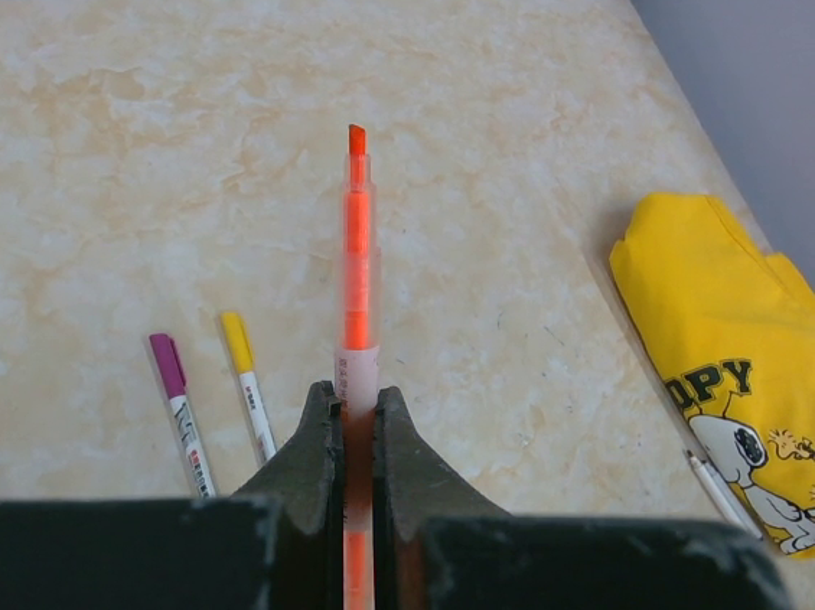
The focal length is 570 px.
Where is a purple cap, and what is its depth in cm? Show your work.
Position in the image: (162, 345)
Opposite edges: (159, 334), (179, 396)
Span in the image = sqrt((179 - 159)**2 + (396 - 334)**2) = 65 px
Physical span ~ 4.1 cm
Distance from the camera = focal length * physical span / span in the image = 570 * 4.1 / 65 = 36.0 cm
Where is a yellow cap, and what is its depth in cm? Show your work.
Position in the image: (240, 345)
Opposite edges: (229, 312), (246, 370)
Span in the image = sqrt((246 - 229)**2 + (370 - 312)**2) = 60 px
Physical span ~ 4.0 cm
Distance from the camera = focal length * physical span / span in the image = 570 * 4.0 / 60 = 38.0 cm
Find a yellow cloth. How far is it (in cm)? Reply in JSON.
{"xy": [720, 309], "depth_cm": 50.3}
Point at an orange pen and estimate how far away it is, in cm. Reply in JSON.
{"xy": [358, 345], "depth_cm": 12.0}
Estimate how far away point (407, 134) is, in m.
0.493
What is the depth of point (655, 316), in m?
0.497
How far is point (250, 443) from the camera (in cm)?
36.2
